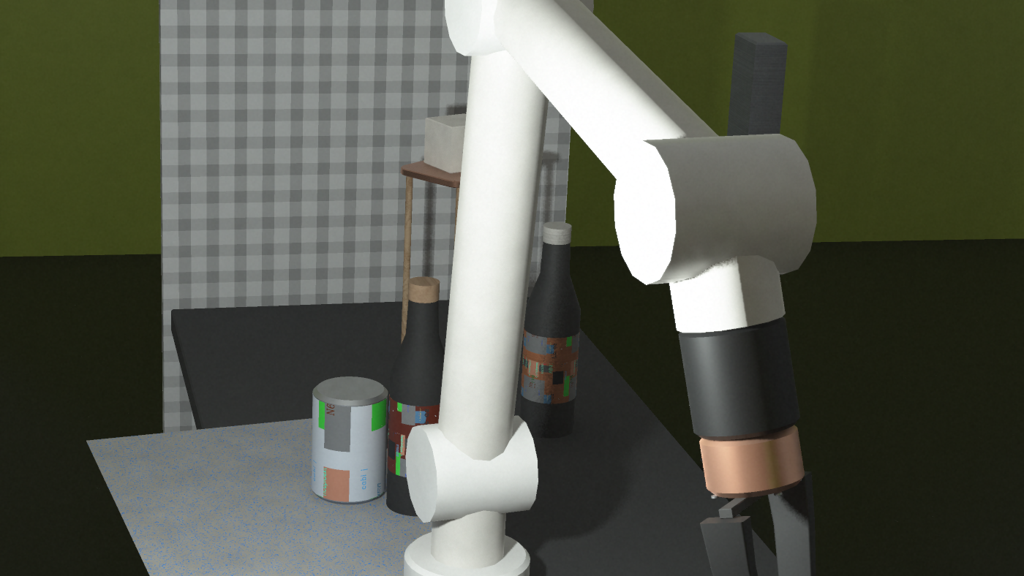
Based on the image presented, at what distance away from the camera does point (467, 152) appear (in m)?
1.566

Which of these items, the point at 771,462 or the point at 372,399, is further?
the point at 372,399

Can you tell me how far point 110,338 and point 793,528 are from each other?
3084 mm

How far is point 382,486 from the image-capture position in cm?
191.9

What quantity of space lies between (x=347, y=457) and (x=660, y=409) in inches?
80.81

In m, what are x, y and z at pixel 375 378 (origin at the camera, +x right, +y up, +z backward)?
(-0.158, -0.105, -2.244)

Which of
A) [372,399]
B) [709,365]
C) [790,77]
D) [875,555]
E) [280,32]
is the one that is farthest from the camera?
[790,77]

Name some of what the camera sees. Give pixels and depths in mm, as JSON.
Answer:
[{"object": "bottle", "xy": [413, 385], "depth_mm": 1843}]

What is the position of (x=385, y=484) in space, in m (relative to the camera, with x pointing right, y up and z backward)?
(-0.126, -0.196, -1.926)

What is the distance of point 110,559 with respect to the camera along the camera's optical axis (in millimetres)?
3127

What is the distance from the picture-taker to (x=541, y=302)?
2055 mm

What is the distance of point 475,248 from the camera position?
1585 mm

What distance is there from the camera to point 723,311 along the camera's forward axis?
114.2 cm

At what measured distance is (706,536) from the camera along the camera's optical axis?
1.140 m

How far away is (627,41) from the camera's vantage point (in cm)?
482.2

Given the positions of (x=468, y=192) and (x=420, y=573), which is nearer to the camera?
(x=468, y=192)

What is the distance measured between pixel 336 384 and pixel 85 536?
143.6cm

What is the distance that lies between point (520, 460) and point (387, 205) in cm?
85.3
